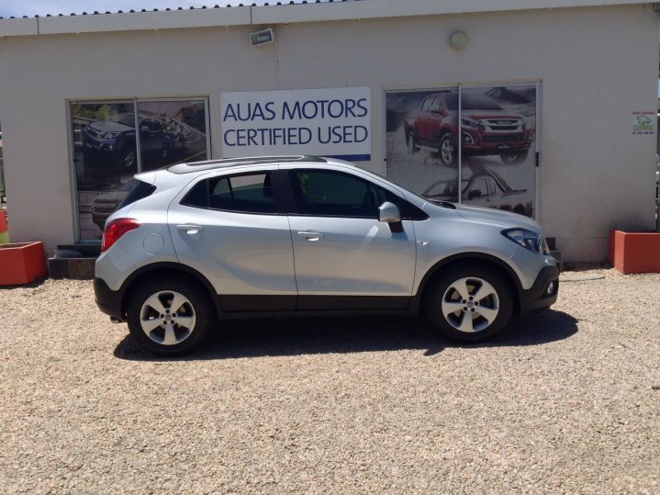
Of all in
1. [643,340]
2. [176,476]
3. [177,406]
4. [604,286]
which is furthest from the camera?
[604,286]

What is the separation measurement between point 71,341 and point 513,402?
14.0 feet

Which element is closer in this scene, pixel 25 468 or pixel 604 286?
pixel 25 468

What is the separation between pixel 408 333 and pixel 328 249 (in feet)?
3.97

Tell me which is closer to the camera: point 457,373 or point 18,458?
point 18,458

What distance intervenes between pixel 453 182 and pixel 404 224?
165 inches

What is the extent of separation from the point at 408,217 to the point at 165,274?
2.16m

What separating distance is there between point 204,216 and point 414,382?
2289 mm

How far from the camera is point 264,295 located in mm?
5905

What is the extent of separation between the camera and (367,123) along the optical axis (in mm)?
9760

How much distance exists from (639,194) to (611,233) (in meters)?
0.67

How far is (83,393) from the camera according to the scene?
16.7ft

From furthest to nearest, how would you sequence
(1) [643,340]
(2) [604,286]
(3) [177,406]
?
(2) [604,286] > (1) [643,340] > (3) [177,406]

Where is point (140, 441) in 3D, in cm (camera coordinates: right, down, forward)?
(-116, 118, 418)

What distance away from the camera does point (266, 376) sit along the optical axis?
5286 mm

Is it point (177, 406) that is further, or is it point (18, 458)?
point (177, 406)

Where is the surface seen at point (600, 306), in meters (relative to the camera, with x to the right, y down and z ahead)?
(2.86, 0.62, 7.31)

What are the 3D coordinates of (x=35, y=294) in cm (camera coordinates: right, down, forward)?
(-381, 61, 882)

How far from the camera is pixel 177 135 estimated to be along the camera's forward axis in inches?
399

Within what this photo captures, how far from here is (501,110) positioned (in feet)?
31.9

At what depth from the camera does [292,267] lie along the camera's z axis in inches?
231

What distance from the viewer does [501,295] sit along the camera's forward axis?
5.92 metres

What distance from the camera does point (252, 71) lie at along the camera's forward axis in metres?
9.85
